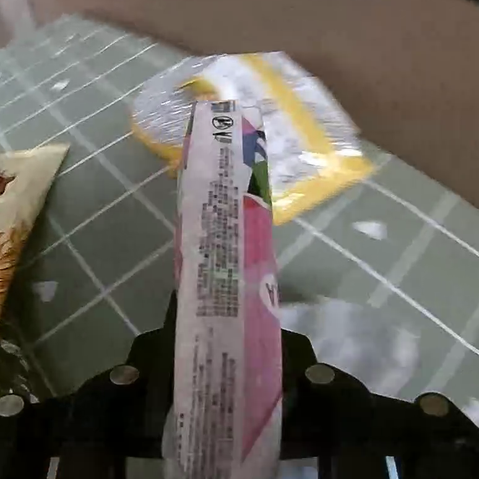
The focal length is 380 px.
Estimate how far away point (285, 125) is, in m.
0.20
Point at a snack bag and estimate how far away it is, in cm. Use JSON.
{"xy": [224, 424], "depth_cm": 6.4}
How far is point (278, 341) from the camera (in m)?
0.08
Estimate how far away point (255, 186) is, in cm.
9.8
